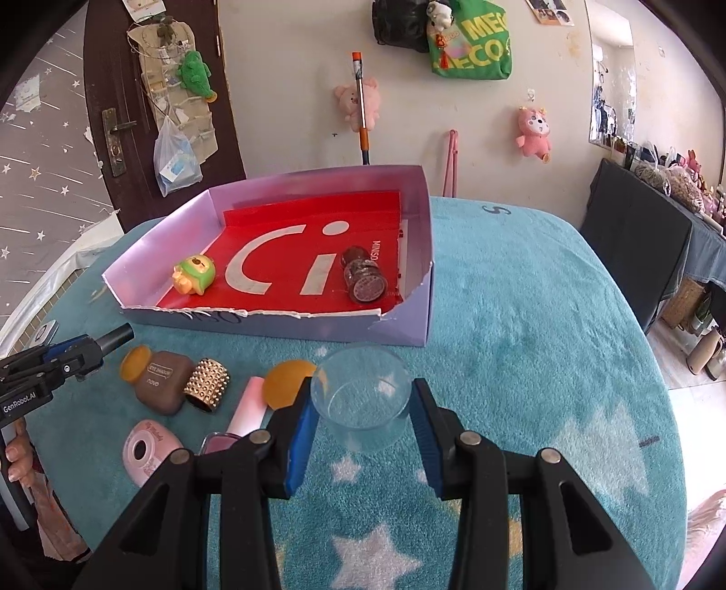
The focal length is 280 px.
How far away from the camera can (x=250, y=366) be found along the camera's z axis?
18.5 centimetres

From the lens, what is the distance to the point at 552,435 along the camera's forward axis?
0.12 metres

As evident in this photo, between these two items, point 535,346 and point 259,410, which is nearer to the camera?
point 259,410

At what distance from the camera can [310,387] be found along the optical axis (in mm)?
106

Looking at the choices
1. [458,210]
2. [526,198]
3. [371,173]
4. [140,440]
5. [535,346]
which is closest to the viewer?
[140,440]

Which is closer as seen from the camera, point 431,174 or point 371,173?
point 371,173

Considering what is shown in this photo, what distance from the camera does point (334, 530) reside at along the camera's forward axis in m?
0.11

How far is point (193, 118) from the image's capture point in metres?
0.77

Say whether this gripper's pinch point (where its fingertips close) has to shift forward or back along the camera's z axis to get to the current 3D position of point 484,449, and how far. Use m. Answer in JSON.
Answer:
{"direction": "back", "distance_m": 0.061}

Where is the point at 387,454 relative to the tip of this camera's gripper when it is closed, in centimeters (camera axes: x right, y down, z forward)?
(1.2, 3.8, 0.6)

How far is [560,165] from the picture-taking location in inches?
35.93

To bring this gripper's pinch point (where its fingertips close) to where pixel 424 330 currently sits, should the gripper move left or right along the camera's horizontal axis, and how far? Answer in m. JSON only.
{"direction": "right", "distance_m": 0.038}

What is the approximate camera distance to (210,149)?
95.3cm

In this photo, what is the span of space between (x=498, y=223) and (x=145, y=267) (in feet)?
1.44

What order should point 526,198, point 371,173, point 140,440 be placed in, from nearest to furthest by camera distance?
1. point 140,440
2. point 371,173
3. point 526,198

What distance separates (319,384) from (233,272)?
224 millimetres

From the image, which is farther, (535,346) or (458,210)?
(458,210)

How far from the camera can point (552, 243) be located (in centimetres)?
27.5

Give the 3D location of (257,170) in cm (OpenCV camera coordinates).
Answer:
(-56.0, -76.5, 125.5)

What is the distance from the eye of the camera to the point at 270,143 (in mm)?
1140

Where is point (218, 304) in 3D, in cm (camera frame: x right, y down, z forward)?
(-13.7, -1.0, 23.8)

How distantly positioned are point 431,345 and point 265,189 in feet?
0.98

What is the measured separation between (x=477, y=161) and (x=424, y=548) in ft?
4.31

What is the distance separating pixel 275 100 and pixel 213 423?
4.568ft

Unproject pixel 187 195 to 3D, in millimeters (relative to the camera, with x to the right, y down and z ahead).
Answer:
(-738, -500, 915)

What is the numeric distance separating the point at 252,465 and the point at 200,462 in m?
0.02

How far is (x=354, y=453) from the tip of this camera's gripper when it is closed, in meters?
0.04
